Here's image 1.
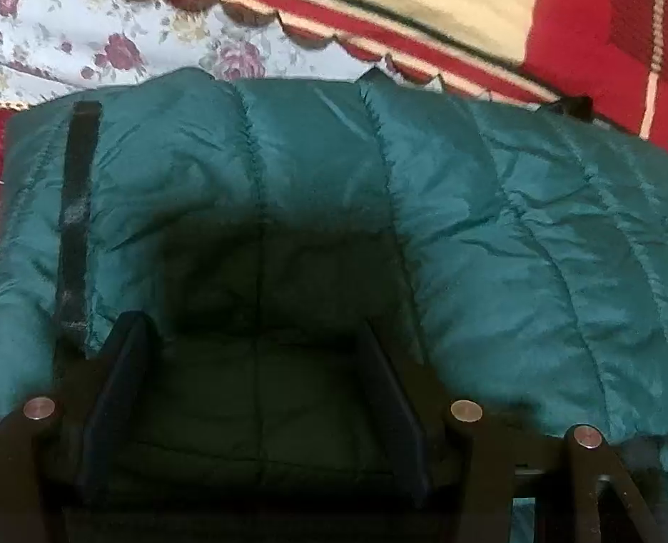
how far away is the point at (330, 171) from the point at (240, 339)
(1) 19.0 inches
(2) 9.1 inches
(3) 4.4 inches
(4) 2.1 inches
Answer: (4) 2.1 inches
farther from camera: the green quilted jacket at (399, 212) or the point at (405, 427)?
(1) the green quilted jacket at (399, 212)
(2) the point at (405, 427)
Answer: (1) the green quilted jacket at (399, 212)
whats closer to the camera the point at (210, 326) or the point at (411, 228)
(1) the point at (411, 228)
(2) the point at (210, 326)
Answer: (2) the point at (210, 326)
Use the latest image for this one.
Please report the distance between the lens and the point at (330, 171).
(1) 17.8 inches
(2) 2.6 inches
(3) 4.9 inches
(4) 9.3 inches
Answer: (3) 4.9 inches
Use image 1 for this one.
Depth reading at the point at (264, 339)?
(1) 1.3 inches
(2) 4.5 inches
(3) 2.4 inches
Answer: (2) 4.5 inches
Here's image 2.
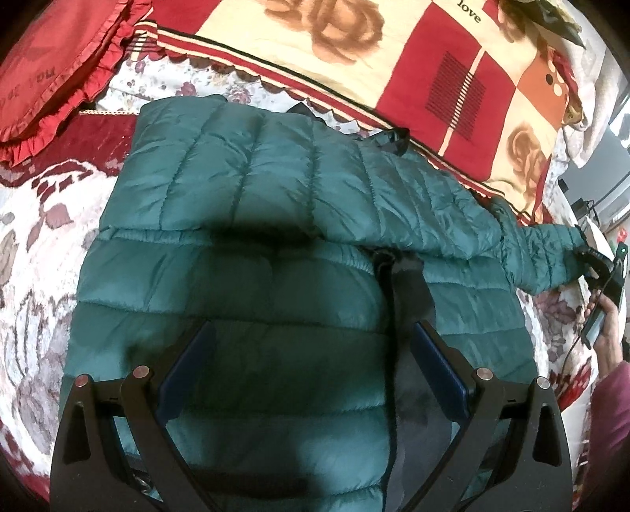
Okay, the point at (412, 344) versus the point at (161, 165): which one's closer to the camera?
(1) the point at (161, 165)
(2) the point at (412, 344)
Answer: (2) the point at (412, 344)
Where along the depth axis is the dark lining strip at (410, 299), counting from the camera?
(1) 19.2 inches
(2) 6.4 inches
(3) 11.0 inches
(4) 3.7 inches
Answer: (2) 6.4 inches
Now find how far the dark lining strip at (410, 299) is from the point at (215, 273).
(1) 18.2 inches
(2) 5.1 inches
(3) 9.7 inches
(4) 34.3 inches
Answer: (2) 5.1 inches
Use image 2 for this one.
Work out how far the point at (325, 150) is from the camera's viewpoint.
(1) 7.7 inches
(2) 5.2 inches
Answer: (1) 7.7 inches
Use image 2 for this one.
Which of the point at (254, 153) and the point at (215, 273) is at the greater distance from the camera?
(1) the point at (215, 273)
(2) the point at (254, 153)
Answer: (2) the point at (254, 153)
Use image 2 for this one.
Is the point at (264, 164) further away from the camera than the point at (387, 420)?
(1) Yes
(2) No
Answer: (1) Yes
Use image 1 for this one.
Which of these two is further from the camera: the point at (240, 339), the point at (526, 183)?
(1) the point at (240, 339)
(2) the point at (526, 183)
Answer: (2) the point at (526, 183)
